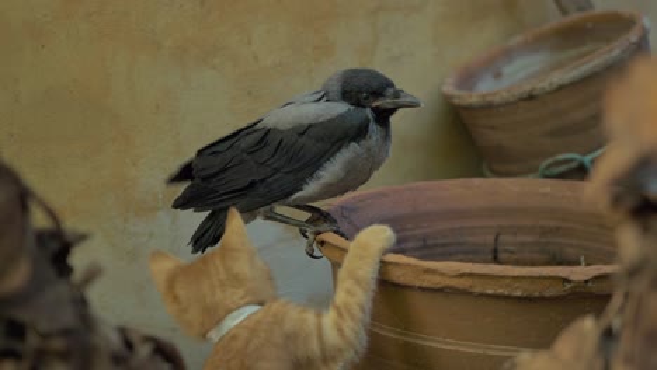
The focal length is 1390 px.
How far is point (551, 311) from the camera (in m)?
1.402
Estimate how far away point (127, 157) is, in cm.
201.2
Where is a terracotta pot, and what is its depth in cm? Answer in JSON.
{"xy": [545, 90], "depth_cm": 217.2}
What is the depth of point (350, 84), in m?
1.764
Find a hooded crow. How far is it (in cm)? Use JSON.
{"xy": [295, 156], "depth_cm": 172.1}
